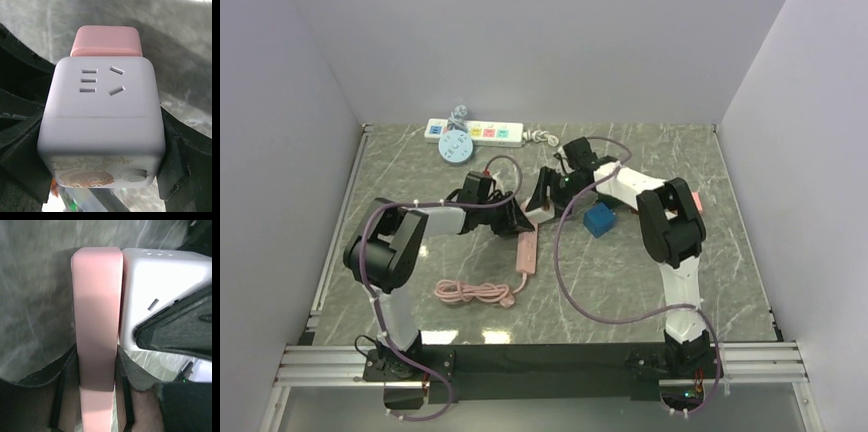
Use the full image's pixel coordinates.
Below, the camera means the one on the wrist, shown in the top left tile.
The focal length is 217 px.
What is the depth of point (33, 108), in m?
0.155
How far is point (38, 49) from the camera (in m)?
0.325
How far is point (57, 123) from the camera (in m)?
0.092
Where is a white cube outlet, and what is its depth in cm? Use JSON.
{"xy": [100, 113], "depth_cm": 9.5}
